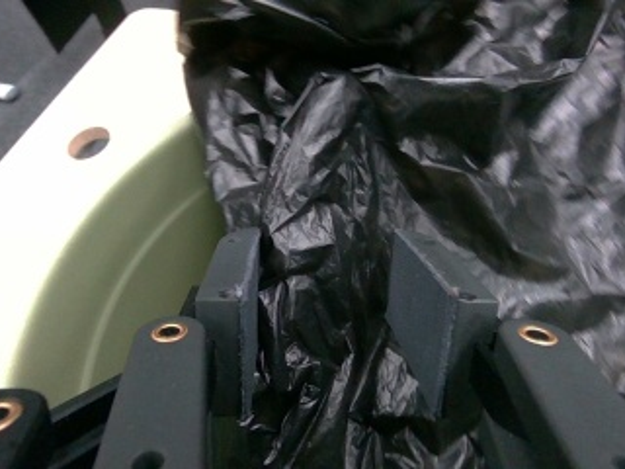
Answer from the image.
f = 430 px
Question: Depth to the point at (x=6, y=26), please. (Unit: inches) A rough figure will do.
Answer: 73

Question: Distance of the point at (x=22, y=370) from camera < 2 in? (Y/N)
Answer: N

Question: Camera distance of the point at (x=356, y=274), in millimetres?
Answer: 123

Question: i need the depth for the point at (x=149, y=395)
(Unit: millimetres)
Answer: 54

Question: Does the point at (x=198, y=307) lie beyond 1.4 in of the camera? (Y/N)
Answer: Y

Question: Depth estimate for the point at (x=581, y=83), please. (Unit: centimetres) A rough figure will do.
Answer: 16

